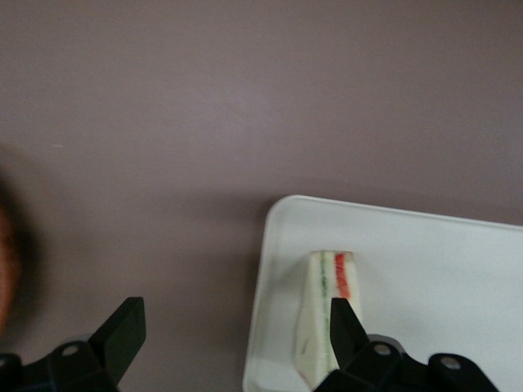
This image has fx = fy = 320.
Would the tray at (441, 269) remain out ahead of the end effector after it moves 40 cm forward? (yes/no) no
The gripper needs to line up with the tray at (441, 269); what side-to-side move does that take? 22.2 cm to the right
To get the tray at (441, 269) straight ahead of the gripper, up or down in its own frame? down
